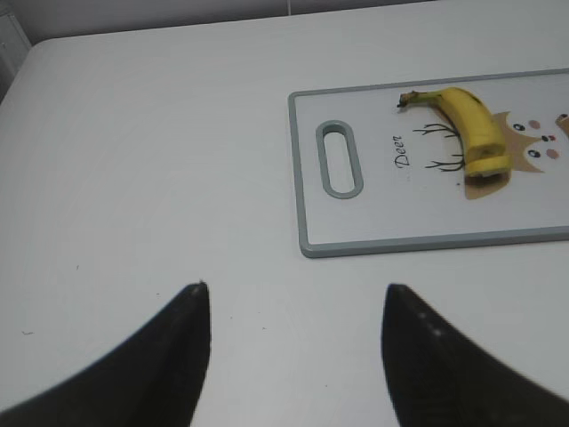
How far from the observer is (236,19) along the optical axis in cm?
67.8

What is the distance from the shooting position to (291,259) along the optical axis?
391 millimetres

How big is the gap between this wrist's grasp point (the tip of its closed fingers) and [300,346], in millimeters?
236

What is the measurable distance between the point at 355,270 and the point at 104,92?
1.331 feet

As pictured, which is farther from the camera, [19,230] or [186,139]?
[186,139]

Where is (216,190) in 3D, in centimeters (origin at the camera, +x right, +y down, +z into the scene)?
(-7.3, -1.0, 44.9)

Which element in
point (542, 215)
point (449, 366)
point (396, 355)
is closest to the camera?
point (449, 366)

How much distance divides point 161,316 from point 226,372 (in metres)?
0.258

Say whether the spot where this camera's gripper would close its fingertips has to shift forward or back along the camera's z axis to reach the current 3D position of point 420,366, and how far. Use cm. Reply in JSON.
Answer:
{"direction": "back", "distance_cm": 2.9}

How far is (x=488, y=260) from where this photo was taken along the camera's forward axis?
1.237 feet

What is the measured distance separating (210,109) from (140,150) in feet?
0.321

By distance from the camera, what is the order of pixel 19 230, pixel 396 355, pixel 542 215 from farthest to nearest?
pixel 19 230 → pixel 542 215 → pixel 396 355

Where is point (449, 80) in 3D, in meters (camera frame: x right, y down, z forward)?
(0.194, -0.144, 0.528)

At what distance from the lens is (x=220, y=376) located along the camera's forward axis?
13.04 inches

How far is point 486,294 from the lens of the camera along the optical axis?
1.174 feet

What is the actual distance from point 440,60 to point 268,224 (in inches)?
12.90

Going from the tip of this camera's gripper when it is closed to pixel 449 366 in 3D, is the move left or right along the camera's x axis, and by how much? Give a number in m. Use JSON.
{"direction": "right", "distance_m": 0.027}

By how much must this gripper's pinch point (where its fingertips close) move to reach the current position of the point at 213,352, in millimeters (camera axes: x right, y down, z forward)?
(-60, 87, 223)

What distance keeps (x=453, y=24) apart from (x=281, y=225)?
1.336 feet

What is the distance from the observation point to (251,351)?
341 millimetres

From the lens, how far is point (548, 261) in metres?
0.372

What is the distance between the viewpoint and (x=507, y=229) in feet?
1.285

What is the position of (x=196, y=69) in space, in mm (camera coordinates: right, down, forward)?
(-123, -176, 589)

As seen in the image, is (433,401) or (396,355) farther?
(396,355)

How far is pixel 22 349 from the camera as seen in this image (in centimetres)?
35.6

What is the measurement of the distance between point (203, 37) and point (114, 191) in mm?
297

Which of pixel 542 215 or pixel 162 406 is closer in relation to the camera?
pixel 162 406
